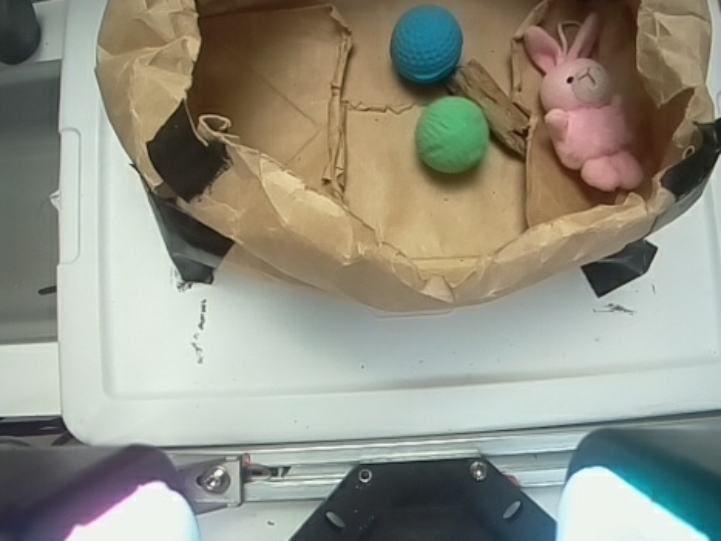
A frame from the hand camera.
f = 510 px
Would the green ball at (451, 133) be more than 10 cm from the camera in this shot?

yes

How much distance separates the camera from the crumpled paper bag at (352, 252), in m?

0.169 m

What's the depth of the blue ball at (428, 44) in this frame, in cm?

26.9 cm

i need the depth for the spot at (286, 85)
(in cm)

30.1 cm

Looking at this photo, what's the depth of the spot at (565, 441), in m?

0.276 m

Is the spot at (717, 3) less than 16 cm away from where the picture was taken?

no

